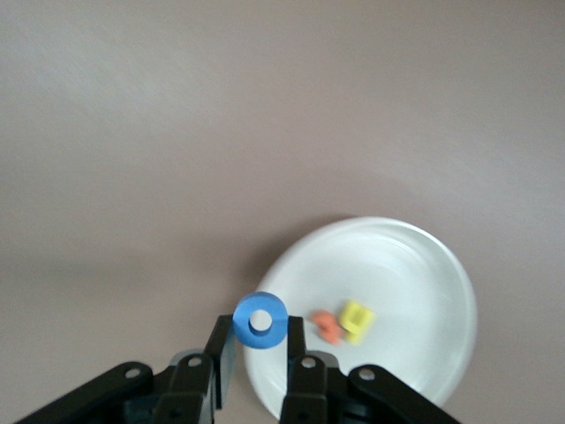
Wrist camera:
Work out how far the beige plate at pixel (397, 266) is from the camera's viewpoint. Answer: ~29.7 centimetres.
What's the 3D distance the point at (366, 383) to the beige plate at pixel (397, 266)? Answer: ~20.6 centimetres.
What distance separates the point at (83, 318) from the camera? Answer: ~26.6 centimetres.
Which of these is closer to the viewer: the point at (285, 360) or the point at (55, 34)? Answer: The point at (55, 34).
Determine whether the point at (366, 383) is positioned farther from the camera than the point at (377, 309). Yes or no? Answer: No.
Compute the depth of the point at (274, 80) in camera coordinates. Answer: ~26.6 centimetres.
